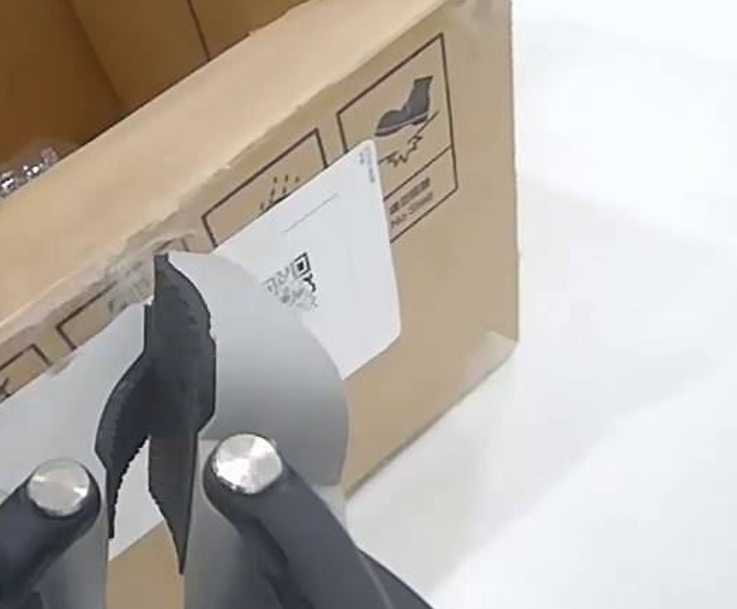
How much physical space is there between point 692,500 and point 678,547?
1.7cm

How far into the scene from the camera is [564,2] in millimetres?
431

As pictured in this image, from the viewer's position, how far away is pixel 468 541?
0.245 metres

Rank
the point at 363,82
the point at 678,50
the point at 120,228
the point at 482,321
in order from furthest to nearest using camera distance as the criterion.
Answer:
the point at 678,50 > the point at 482,321 > the point at 363,82 > the point at 120,228

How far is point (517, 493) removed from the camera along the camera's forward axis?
0.835 feet

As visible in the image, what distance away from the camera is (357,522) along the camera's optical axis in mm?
254

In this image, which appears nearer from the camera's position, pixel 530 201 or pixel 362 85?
pixel 362 85

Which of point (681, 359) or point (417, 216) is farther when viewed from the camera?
point (681, 359)

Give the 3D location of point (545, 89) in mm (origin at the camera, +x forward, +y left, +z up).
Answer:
(386, -87, 109)

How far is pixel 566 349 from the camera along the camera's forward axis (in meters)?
0.287

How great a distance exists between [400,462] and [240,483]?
0.195 meters

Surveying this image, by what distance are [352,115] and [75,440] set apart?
0.330 ft

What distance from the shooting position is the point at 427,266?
21.1 cm

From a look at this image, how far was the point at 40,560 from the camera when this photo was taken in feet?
0.231

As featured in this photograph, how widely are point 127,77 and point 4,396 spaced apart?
0.300 metres

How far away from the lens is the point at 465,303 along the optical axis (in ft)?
0.784

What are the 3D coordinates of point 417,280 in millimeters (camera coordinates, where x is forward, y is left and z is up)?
(212, -12, 6)

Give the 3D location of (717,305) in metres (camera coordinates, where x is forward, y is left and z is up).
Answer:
(0.290, -0.125, -0.001)

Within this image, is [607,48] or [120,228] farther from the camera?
[607,48]

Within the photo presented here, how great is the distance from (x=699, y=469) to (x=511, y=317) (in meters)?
0.075

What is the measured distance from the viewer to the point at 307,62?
162 millimetres

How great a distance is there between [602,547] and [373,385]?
0.089 metres

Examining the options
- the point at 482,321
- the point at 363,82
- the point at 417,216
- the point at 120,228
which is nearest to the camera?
the point at 120,228
